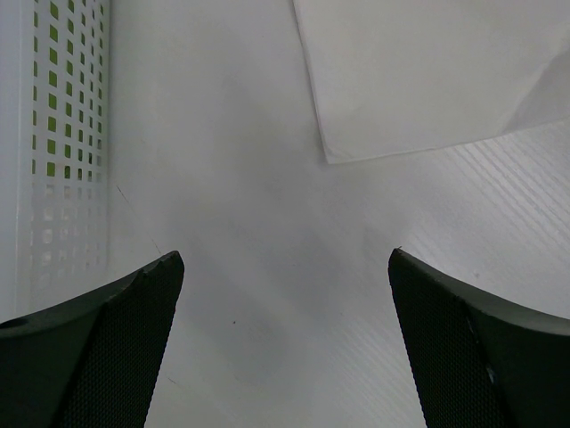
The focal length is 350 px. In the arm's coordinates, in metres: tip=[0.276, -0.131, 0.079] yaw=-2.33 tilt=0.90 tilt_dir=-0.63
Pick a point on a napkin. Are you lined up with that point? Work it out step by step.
Napkin: pixel (427, 72)
Going straight down, the gripper lands at: (304, 246)
Error right in the picture: about 0.075 m
Error up in the picture: about 0.101 m
Picture right, in the arm's axes = (cos(yaw), sin(yaw)) = (cos(-2.33), sin(-2.33)) = (-0.688, -0.725)
Picture up, in the arm's axes = (-sin(yaw), cos(yaw)) = (0.725, -0.688)
Move = error right * picture right + error up * picture up = 0.075 * (-0.688, -0.725) + 0.101 * (0.725, -0.688) = (0.022, -0.124) m
Goal = tip + move = (0.276, -0.131) + (0.022, -0.124) = (0.298, -0.255) m
Distance to move = sqrt(0.022^2 + (-0.124)^2) = 0.126 m
Lined up (within 0.02 m)? 0.126 >= 0.02, so no
